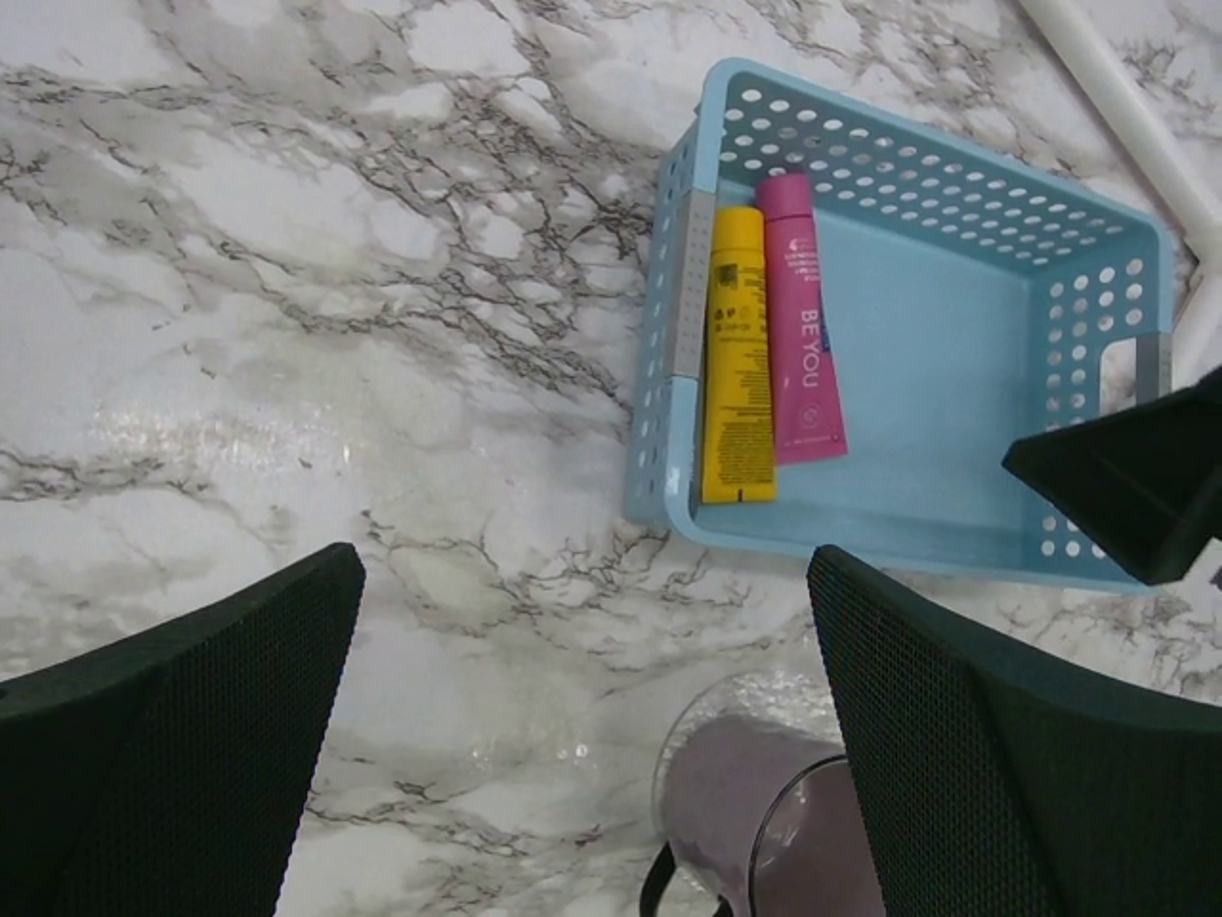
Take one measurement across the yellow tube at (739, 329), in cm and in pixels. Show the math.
Real size ≈ 14.9 cm
Opposite edges: (739, 207), (739, 501)
Apparent size = 501 - 207 = 294 px
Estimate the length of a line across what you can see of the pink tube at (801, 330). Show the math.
Real size ≈ 15.1 cm
Opposite edges: (790, 174), (812, 462)
Apparent size = sqrt((812 - 790)^2 + (462 - 174)^2) = 289 px
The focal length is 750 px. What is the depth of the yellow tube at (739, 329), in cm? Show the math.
Distance = focal length * real size / apparent size = 750 * 14.9 / 294 = 38.0 cm
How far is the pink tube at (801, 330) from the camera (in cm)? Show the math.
Distance = focal length * real size / apparent size = 750 * 15.1 / 289 = 39.2 cm
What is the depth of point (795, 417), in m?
0.400
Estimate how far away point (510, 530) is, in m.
0.353
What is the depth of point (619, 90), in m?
0.392
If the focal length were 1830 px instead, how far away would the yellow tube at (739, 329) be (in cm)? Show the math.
Distance = focal length * real size / apparent size = 1830 * 14.9 / 294 = 92.7 cm
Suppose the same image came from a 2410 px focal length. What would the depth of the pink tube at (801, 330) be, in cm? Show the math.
Distance = focal length * real size / apparent size = 2410 * 15.1 / 289 = 125.9 cm
